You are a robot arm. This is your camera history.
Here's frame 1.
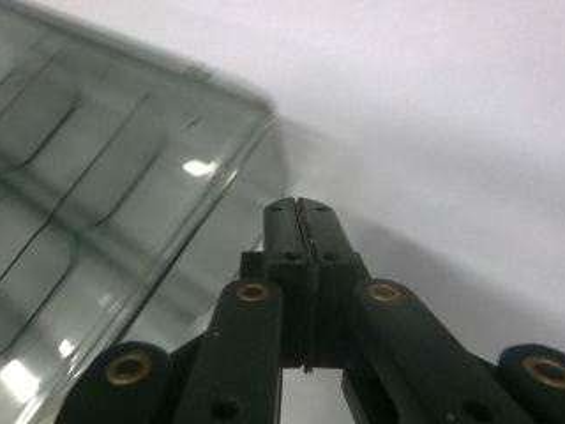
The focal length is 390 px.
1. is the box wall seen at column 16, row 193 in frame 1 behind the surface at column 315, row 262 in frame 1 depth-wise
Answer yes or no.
yes
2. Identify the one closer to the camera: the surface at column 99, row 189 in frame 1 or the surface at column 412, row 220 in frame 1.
the surface at column 412, row 220 in frame 1
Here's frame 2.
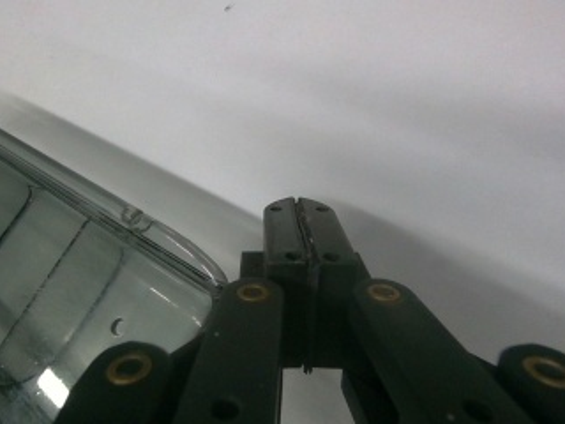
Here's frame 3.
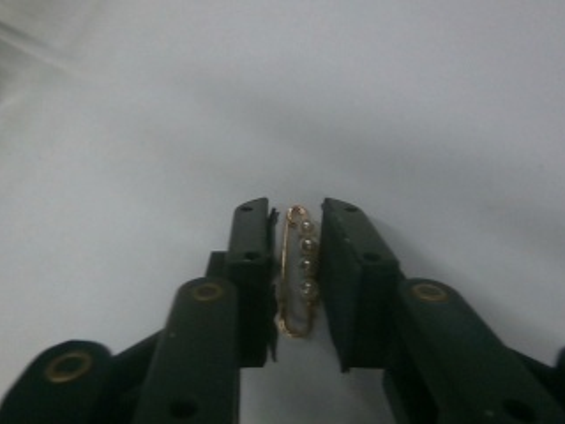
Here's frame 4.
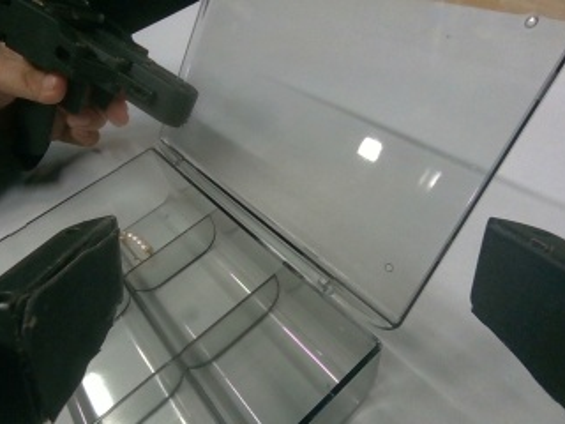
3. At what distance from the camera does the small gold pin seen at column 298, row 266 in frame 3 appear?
about 9.2 centimetres
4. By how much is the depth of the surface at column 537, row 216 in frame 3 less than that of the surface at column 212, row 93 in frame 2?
3.9 centimetres
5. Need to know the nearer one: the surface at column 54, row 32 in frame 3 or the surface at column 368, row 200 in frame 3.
the surface at column 368, row 200 in frame 3
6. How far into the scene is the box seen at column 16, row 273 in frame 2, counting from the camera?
about 14.6 centimetres
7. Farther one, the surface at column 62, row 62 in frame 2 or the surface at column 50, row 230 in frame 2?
the surface at column 62, row 62 in frame 2
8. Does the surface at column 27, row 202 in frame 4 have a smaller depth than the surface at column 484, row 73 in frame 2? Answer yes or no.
no
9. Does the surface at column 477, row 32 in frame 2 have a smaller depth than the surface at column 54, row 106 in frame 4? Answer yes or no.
yes
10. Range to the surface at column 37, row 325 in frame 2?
about 12.8 centimetres
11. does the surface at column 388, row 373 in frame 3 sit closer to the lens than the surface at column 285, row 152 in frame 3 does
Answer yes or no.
yes
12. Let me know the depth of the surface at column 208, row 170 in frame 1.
about 15.6 centimetres
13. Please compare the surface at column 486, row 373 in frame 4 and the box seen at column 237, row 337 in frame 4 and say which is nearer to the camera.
the surface at column 486, row 373 in frame 4
